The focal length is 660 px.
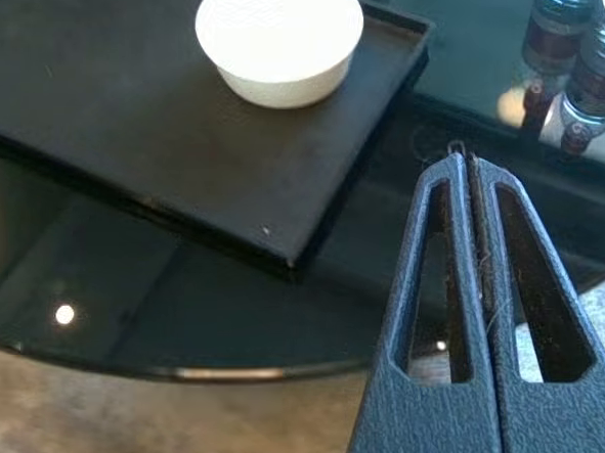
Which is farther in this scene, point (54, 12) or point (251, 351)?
point (54, 12)

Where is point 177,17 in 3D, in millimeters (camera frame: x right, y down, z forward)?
(-97, -167, 544)

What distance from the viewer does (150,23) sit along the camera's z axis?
1.781 feet

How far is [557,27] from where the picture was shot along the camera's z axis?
0.53m

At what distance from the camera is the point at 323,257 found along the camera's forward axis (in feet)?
1.42

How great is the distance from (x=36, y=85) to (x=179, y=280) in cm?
19.9

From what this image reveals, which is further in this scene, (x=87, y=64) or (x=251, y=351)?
(x=87, y=64)

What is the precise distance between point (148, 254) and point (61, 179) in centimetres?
9.3

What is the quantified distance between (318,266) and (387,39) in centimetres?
20.7

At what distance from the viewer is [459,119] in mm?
489

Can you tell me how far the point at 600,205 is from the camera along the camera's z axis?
0.44 meters

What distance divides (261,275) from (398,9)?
249 millimetres

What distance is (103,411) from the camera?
0.83 meters

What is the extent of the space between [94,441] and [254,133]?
0.50m

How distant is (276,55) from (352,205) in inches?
5.52

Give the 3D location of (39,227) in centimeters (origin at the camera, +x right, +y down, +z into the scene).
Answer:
(-16.6, 0.0, 46.1)

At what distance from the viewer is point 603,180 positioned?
1.483 ft

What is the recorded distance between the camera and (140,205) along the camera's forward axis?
461 mm

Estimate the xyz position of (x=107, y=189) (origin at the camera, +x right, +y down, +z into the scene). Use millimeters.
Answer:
(-127, -25, 469)

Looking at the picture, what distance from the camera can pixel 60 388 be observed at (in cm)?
85.0
